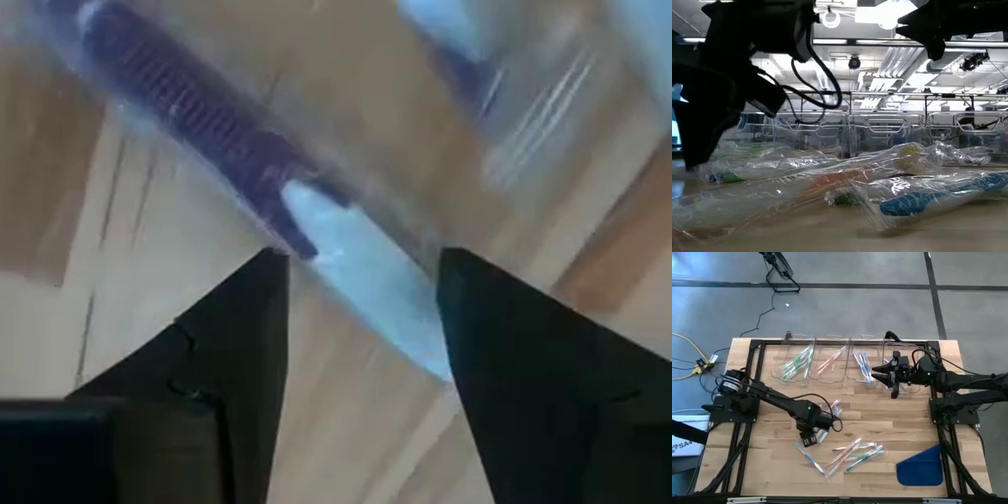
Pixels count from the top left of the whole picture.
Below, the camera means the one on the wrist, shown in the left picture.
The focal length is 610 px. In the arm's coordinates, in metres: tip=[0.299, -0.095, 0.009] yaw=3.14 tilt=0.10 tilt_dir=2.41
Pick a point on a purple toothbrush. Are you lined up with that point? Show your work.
Purple toothbrush: at (156, 81)
Where the gripper would land: (361, 276)
Error right in the image ≈ -0.034 m
Error up in the image ≈ 0.037 m
Image right, in the arm's axes = (cos(yaw), sin(yaw)) = (cos(3.14), sin(3.14)) = (-1.000, 0.002)
Image up, in the arm's axes = (-sin(yaw), cos(yaw)) = (-0.002, -1.000)
Move = error right × image right + error up × image up = -0.034 × (-1.000, 0.002) + 0.037 × (-0.002, -1.000) = (0.034, -0.037) m
New position = tip + move = (0.299, -0.095) + (0.034, -0.037) = (0.333, -0.132) m
Length of the move = √(0.034² + (-0.037)²) = 0.050 m
Lined up (within 0.02 m)? 0.050 ≥ 0.02, so no
